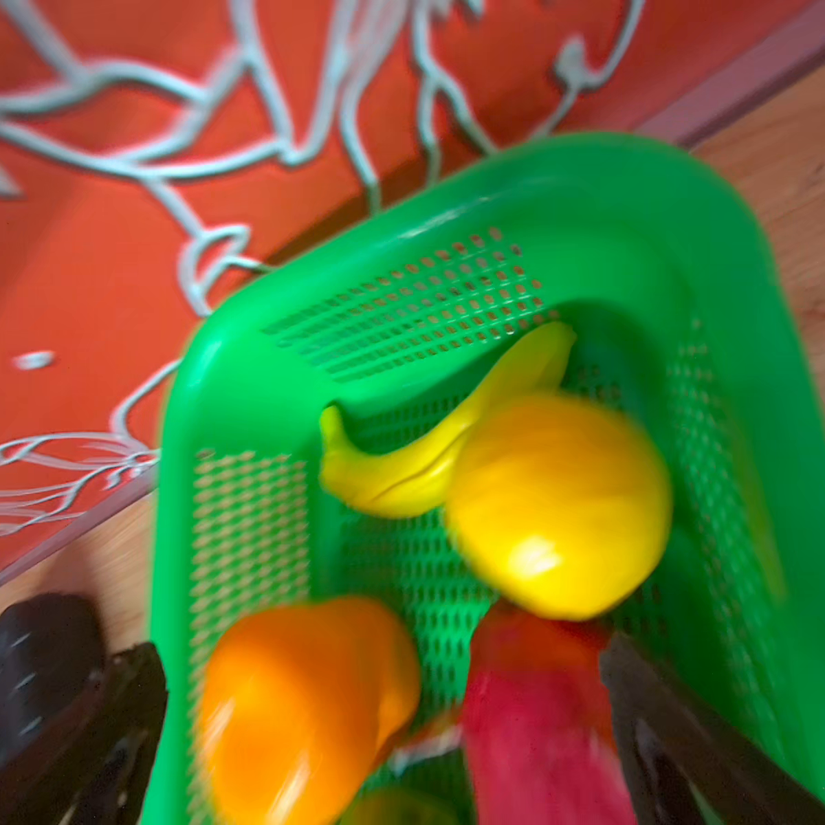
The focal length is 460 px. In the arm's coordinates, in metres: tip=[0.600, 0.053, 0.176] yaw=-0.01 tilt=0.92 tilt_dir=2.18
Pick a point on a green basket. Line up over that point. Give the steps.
Green basket: pixel (592, 230)
Going straight down, the gripper lands at: (526, 606)
Offset right in the image ~ 0.036 m
Offset up in the image ~ 0.115 m
Image right, in the arm's axes = (cos(yaw), sin(yaw)) = (cos(-0.01), sin(-0.01)) = (1.000, -0.010)
Image up, in the arm's axes = (-sin(yaw), cos(yaw)) = (0.010, 1.000)
Move = offset right * image right + offset up * image up = 0.036 * (1.000, -0.010) + 0.115 * (0.010, 1.000) = (0.037, 0.115) m
Goal = tip + move = (0.600, 0.053) + (0.037, 0.115) = (0.637, 0.168) m
Length of the move = sqrt(0.037**2 + 0.115**2) = 0.121 m
Already lined up (within 0.02 m)? 0.121 >= 0.02, so no
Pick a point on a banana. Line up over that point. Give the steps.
Banana: pixel (395, 485)
Going straight down, the gripper lands at: (526, 606)
Offset right in the image ~ -0.076 m
Offset up in the image ~ 0.043 m
Image right, in the arm's axes = (cos(yaw), sin(yaw)) = (cos(-0.01), sin(-0.01)) = (1.000, -0.010)
Image up, in the arm's axes = (-sin(yaw), cos(yaw)) = (0.010, 1.000)
Move = offset right * image right + offset up * image up = -0.076 * (1.000, -0.010) + 0.043 * (0.010, 1.000) = (-0.076, 0.044) m
Goal = tip + move = (0.600, 0.053) + (-0.076, 0.044) = (0.524, 0.097) m
Length of the move = sqrt((-0.076)**2 + 0.044**2) = 0.088 m
Already lined up (within 0.02 m)? 0.088 >= 0.02, so no
